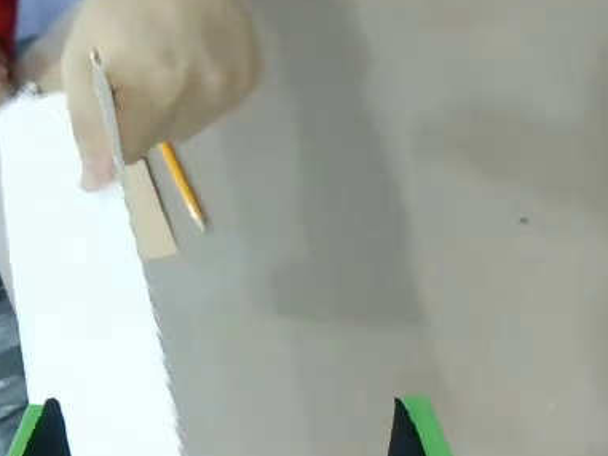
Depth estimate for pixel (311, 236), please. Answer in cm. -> 38.9 centimetres
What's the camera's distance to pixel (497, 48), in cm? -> 27.4 centimetres
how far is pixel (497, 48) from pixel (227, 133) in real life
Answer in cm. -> 20.3 centimetres
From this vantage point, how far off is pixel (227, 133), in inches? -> 16.0 inches
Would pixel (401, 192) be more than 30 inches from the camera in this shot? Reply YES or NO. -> NO
